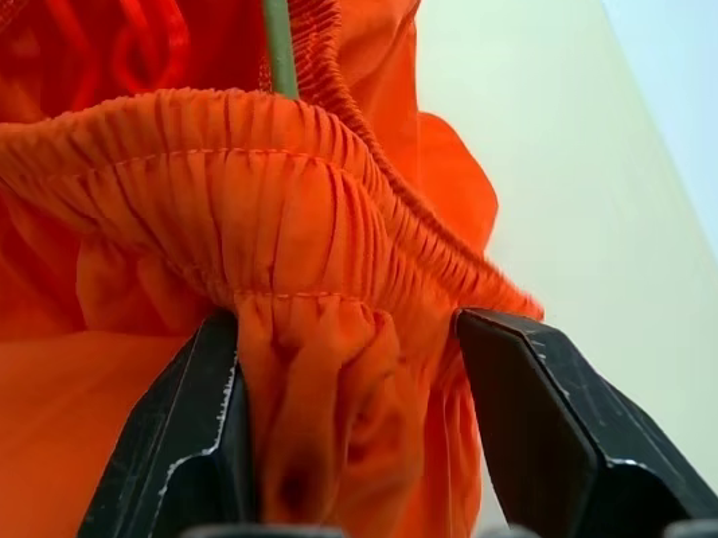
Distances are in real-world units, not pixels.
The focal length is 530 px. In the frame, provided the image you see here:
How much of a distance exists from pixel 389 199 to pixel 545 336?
0.032 metres

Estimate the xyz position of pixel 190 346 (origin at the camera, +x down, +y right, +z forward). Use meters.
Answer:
(0.010, -0.022, 0.068)

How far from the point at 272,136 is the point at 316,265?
0.059 feet

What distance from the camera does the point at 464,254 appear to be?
0.107 meters

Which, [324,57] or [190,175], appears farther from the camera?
[324,57]

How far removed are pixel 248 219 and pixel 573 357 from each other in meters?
0.048

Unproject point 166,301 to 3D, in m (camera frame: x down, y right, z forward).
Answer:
(0.006, -0.033, 0.088)

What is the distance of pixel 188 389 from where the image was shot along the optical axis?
2.48 inches

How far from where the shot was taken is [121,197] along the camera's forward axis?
71 mm

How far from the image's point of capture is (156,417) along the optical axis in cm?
6.1

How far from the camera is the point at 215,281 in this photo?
7.4 cm

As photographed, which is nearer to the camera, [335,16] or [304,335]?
[304,335]

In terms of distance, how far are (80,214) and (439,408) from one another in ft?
0.252

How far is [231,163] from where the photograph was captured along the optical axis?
68mm

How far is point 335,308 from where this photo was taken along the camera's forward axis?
70 millimetres

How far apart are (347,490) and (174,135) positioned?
5.5cm

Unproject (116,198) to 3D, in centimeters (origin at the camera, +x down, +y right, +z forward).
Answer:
(-1.0, -3.3, 7.1)

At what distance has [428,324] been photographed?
0.096 metres

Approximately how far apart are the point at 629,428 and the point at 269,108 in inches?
2.35

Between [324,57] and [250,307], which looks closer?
[250,307]

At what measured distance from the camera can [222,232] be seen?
0.227 feet
